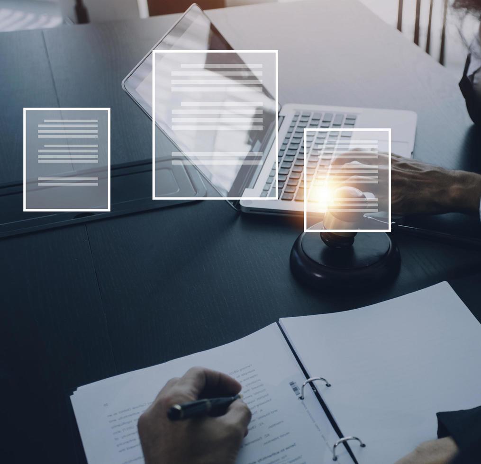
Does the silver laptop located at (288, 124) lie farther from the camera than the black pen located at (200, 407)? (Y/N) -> Y.
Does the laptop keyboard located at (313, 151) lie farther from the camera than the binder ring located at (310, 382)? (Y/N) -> Y.
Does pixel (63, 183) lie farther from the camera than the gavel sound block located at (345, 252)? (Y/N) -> Y.
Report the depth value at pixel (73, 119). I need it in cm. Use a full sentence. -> From the lens, pixel (73, 119) is about 127.6 centimeters away.
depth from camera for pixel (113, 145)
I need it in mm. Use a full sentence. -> The estimated depth of pixel (113, 145) from the camera is 1212 millimeters.
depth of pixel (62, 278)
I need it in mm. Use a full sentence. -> The range from the camera to pixel (62, 278) is 995 millimeters.
